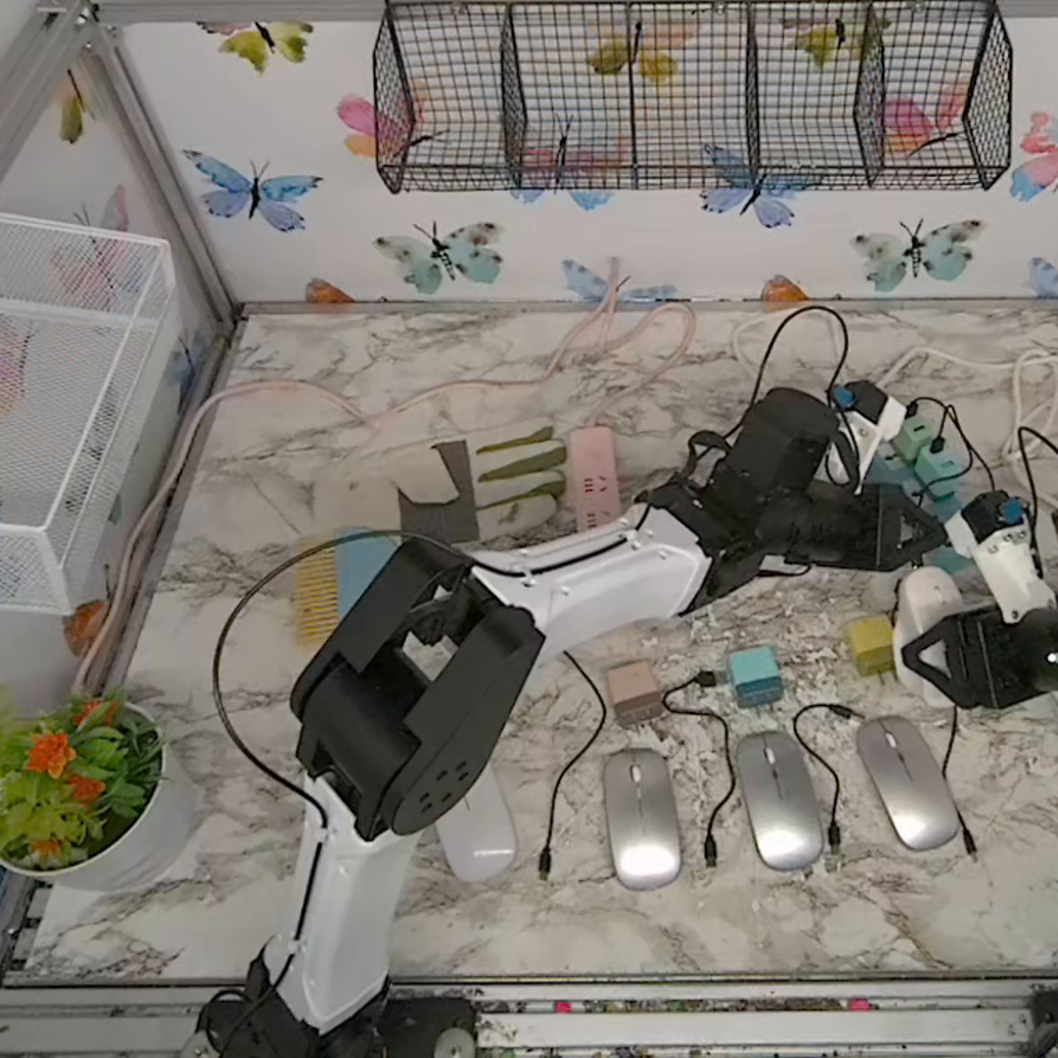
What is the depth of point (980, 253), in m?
1.224
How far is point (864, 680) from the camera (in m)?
0.941
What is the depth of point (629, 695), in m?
0.914
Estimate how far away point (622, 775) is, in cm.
87.8
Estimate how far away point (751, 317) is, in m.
1.233
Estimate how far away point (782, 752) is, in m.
0.896
